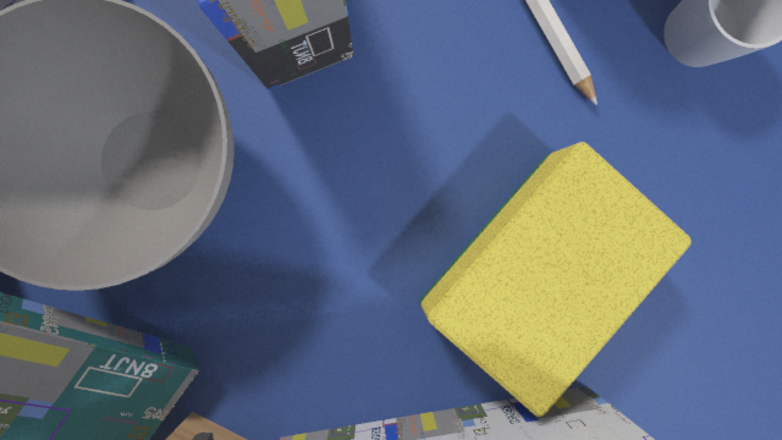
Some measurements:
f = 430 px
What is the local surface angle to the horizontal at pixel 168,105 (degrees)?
44 degrees.
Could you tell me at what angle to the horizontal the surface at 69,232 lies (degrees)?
56 degrees.
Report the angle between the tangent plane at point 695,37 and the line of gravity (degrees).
6 degrees.
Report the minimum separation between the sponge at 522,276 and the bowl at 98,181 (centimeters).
10.3 centimetres.
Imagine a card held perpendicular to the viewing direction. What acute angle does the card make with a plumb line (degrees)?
88 degrees.
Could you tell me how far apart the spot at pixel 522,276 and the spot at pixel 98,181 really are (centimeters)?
21.8 centimetres.
